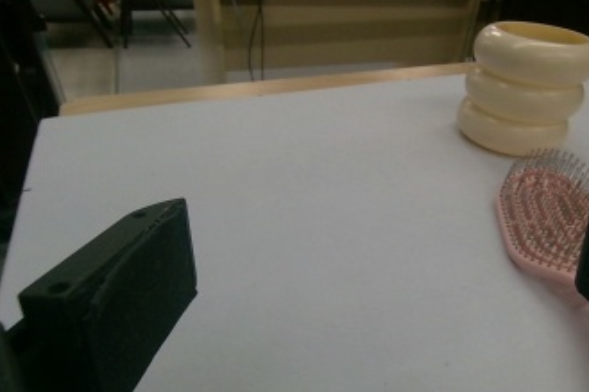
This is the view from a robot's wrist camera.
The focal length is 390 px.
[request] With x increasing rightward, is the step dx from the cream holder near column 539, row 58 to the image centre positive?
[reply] no
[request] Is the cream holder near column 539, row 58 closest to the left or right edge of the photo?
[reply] right
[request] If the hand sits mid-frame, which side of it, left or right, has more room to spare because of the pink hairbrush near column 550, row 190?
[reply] left
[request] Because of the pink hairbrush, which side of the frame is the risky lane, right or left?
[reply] right
